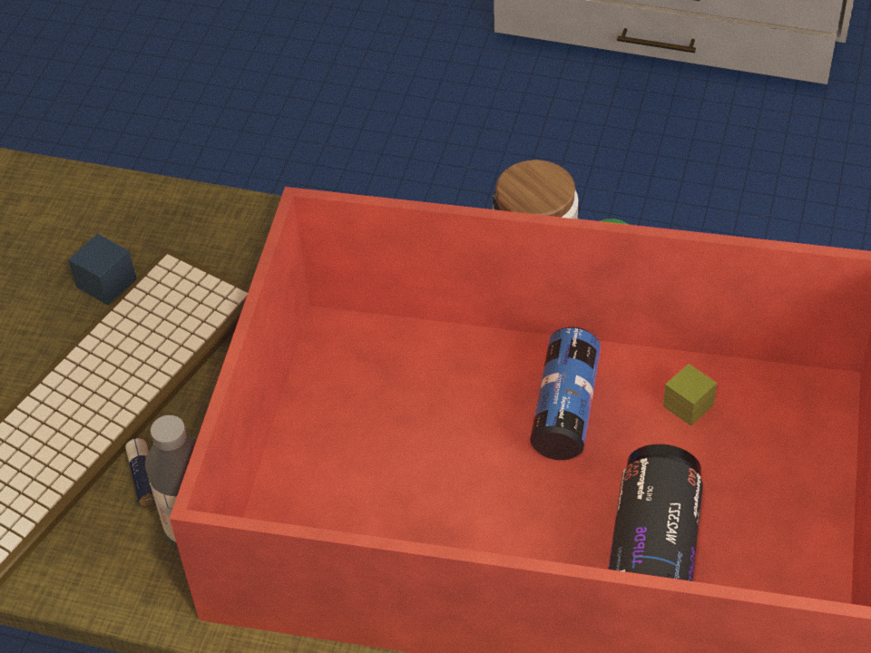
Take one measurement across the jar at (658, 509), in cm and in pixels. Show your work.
True span ≈ 7.4 cm
Edge pixels: (618, 504), (699, 515)
Span in the image = √((699 - 618)² + (515 - 504)²) = 82 px
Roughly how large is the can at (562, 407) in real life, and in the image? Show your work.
True span ≈ 14.0 cm
Edge pixels: (553, 459), (578, 327)
Span in the image = √((578 - 553)² + (459 - 327)²) = 134 px
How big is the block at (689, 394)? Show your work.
True span ≈ 4.9 cm
Edge pixels: (675, 415), (703, 375)
Span in the image = √((703 - 675)² + (415 - 375)²) = 49 px
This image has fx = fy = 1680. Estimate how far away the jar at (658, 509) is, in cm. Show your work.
Depth = focal length · true span / span in the image = 1680 · 7.4 / 82 = 151.6 cm
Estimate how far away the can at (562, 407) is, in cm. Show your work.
Depth = focal length · true span / span in the image = 1680 · 14.0 / 134 = 175.5 cm
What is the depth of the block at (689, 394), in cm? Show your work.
Depth = focal length · true span / span in the image = 1680 · 4.9 / 49 = 168.0 cm
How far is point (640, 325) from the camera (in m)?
1.72
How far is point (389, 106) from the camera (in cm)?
338.9
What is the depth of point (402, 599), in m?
1.45
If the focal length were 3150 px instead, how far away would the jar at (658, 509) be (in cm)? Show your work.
Depth = focal length · true span / span in the image = 3150 · 7.4 / 82 = 284.3 cm
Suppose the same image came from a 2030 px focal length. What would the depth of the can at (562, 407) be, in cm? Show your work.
Depth = focal length · true span / span in the image = 2030 · 14.0 / 134 = 212.1 cm
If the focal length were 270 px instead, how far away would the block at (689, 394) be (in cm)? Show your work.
Depth = focal length · true span / span in the image = 270 · 4.9 / 49 = 27.0 cm
